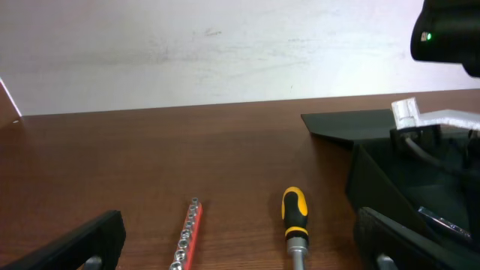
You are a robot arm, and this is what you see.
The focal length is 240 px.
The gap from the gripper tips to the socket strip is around 190 millimeters.
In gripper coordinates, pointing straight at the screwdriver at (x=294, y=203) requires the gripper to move down.
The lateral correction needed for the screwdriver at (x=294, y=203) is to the right.
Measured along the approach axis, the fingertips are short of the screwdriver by 152 millimeters.
